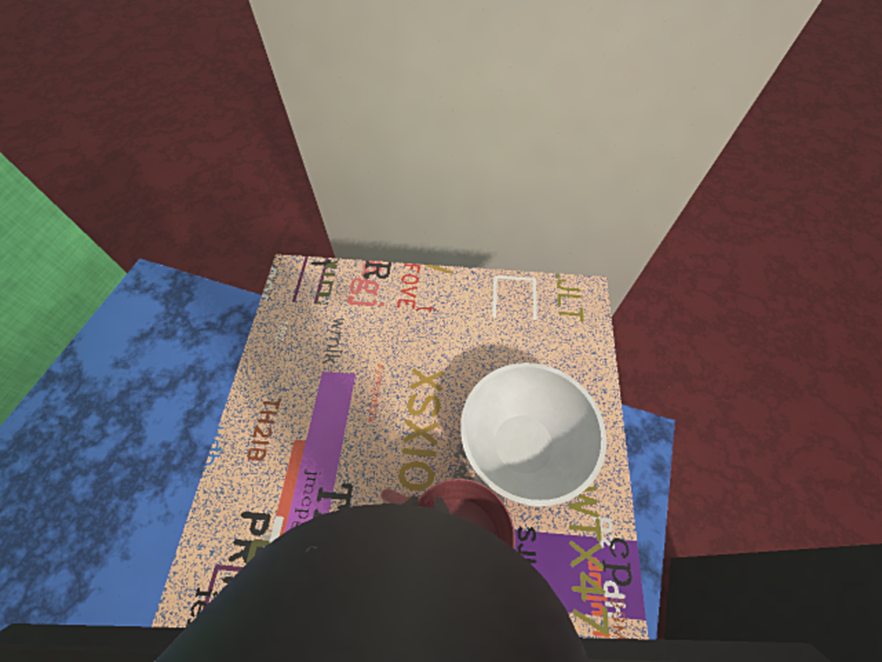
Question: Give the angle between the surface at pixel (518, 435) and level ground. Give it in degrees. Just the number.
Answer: 0

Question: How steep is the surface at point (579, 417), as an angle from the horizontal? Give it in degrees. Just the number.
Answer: 62

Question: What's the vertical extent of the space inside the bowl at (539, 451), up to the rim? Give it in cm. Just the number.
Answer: 4.7

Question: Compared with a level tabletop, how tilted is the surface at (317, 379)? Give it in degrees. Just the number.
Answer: 0

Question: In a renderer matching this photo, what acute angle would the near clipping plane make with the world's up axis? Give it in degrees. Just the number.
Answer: 61

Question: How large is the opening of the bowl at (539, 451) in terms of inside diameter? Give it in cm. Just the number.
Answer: 11.0

